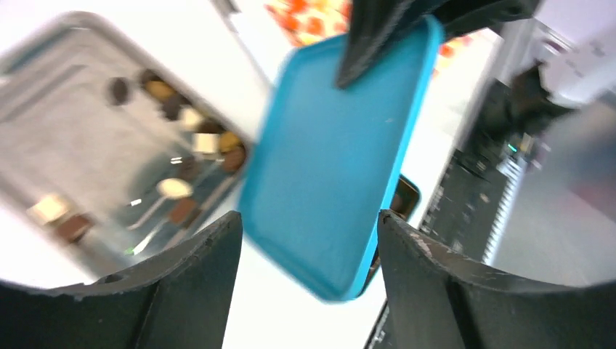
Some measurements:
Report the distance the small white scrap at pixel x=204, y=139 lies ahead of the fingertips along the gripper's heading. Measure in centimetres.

23.5 centimeters

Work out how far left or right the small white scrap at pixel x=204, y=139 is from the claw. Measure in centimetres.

left by 14.7 centimeters

